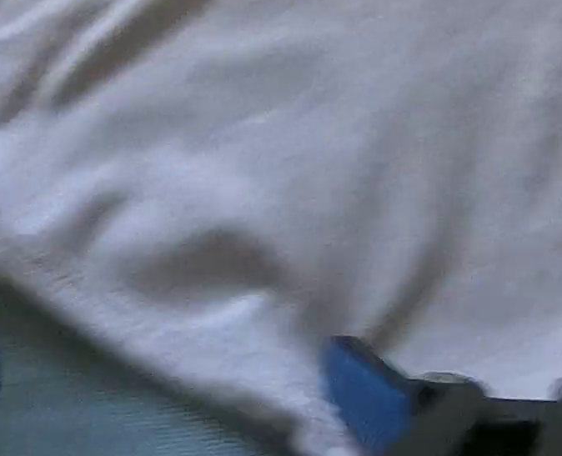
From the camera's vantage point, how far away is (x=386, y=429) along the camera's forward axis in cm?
11.5

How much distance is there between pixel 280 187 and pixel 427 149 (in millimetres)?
45

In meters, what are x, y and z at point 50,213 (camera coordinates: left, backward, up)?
(0.074, -0.190, 0.004)

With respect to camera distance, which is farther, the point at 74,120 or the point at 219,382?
the point at 74,120

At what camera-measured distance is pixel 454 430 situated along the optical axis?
89 millimetres

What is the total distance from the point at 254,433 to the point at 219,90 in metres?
0.106

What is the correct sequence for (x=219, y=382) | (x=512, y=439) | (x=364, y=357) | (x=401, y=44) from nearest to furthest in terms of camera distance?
(x=512, y=439) → (x=364, y=357) → (x=219, y=382) → (x=401, y=44)

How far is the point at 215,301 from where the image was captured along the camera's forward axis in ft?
0.572

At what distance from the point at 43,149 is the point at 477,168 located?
14.0 centimetres

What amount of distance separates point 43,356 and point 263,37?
0.408 feet

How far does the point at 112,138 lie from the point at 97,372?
2.96 inches

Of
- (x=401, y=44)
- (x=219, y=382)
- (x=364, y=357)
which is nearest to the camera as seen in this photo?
(x=364, y=357)

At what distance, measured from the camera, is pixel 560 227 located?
166mm

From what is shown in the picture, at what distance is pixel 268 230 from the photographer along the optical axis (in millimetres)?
179

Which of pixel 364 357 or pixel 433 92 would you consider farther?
pixel 433 92

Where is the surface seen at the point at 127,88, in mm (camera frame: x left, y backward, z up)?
(51, -201, 47)

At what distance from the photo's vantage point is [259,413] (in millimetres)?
163

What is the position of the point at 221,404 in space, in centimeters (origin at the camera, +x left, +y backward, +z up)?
(1.5, -16.6, -4.9)

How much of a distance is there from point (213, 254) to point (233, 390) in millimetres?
40

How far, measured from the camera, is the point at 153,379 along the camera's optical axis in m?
0.170

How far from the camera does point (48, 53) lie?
0.211 meters

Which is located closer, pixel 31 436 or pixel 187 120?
pixel 31 436

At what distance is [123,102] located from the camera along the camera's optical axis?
0.199m
